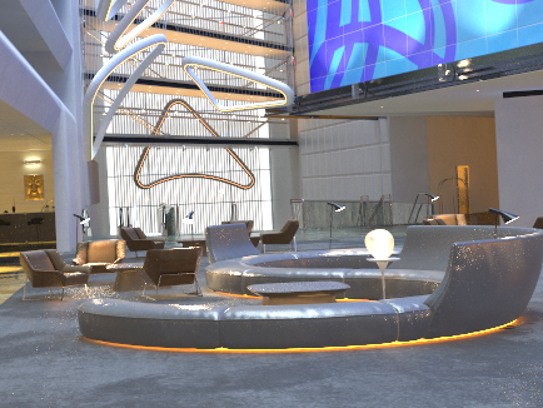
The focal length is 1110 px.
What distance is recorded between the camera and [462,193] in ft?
163

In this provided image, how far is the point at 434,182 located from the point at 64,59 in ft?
58.5

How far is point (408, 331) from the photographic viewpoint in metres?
11.1

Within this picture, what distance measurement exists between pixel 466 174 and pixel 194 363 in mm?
40684

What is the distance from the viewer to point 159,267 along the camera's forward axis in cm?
1650

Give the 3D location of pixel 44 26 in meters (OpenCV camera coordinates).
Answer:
(-6.11, -4.79, 29.40)

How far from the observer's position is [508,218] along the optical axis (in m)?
12.2

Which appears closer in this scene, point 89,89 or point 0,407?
point 0,407

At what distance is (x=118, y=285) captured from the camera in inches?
720

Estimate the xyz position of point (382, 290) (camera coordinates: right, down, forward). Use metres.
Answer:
(1.45, 1.15, 15.00)

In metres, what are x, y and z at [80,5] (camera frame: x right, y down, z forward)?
(-7.62, -7.95, 43.76)

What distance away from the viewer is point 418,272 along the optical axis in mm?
14776

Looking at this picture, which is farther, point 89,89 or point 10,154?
point 10,154

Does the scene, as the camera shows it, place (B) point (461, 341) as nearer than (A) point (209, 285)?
Yes

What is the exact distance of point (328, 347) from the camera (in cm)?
1098

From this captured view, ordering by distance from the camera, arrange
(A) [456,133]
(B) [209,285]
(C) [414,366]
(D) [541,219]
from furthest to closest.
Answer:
1. (A) [456,133]
2. (D) [541,219]
3. (B) [209,285]
4. (C) [414,366]

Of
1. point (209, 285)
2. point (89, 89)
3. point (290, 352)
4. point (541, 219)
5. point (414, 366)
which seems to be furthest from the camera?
point (89, 89)

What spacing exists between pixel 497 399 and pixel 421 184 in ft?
129

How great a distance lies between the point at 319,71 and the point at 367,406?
111 feet

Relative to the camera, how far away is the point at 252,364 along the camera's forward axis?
10252 mm

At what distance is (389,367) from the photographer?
9.92 metres

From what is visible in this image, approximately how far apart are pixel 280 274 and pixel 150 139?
32.9 m

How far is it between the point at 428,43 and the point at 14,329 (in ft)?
77.0
